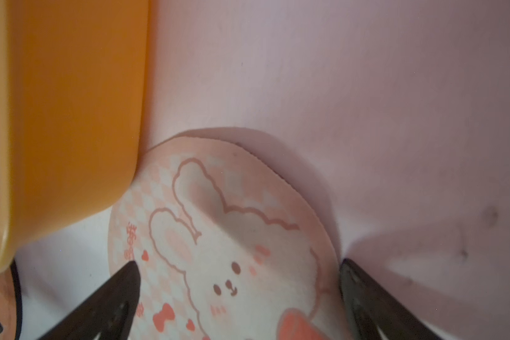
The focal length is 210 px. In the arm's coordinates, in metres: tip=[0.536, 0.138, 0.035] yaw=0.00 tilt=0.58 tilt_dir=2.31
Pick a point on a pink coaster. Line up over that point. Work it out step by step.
Pink coaster: pixel (224, 238)
Spot straight below the gripper: (255, 258)
Gap right in the image ~ -0.017 m
Gap up in the image ~ 0.007 m
Image right, in the arm's axes = (cos(yaw), sin(yaw)) = (cos(0.00), sin(0.00)) = (1.000, 0.000)
Image up, in the arm's axes = (-sin(yaw), cos(yaw)) = (0.000, 1.000)
Move = gap right * image right + gap up * image up = -0.017 * (1.000, 0.000) + 0.007 * (0.000, 1.000) = (-0.017, 0.007) m
Target = tip + move = (0.536, 0.138) + (-0.017, 0.007) = (0.519, 0.145) m
Length of the move = sqrt((-0.017)**2 + 0.007**2) = 0.018 m
Lined up to begin with (within 0.02 m)? 0.018 < 0.02, so yes
